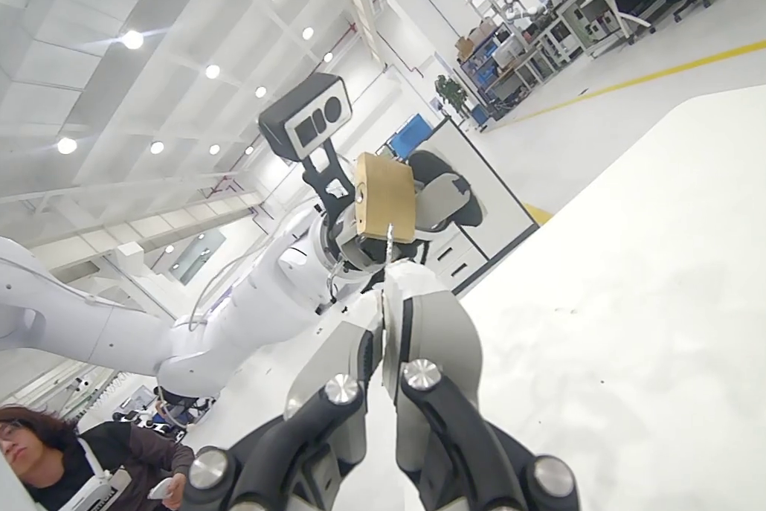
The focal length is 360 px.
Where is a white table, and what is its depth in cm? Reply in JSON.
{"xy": [666, 287], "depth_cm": 29.5}
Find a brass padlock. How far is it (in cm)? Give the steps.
Pixel: (391, 193)
Opposite edges: (356, 198), (416, 198)
Span in pixels = 416 - 356 = 60 px
Real span ~ 4.3 cm
Depth = focal length * real span / span in pixels = 360 * 4.3 / 60 = 25.8 cm
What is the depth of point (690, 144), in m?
0.401
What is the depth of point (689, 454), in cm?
20.1
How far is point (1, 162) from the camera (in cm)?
351.4
